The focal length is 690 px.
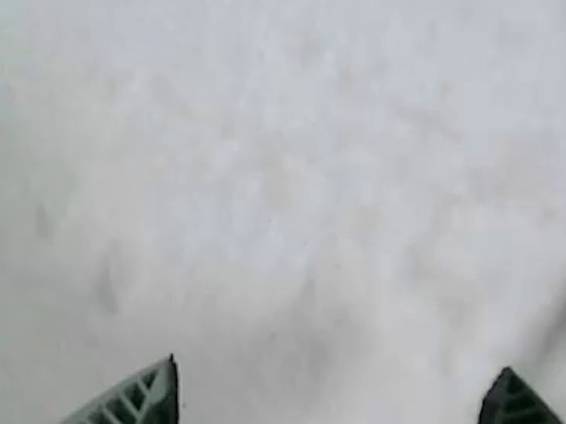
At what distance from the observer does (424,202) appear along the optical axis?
0.18m

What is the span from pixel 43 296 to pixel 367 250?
8.7cm

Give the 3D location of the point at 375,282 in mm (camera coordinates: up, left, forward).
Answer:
(-17, -23, 173)

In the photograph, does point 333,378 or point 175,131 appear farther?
point 175,131

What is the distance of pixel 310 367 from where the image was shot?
16.8 centimetres

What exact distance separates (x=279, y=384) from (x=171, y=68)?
0.09 meters

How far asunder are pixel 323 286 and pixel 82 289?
0.212 ft

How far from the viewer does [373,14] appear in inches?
7.72

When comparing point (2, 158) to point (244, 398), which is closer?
point (244, 398)

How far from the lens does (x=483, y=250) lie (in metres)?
0.17

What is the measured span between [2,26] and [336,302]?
0.14 metres

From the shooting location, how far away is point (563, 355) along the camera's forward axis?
0.532 feet

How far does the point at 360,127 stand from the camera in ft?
0.61

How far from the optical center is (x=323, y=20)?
19.8 cm

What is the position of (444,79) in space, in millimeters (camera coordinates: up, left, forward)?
(34, -41, 187)

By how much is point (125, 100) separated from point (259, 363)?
8.5 centimetres

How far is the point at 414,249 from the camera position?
0.572ft

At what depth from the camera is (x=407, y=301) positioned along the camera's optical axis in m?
0.17

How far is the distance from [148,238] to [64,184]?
0.102ft

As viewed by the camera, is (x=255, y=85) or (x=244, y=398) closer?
(x=244, y=398)

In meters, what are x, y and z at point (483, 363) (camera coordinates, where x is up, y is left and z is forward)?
(-0.035, -0.046, 0.164)
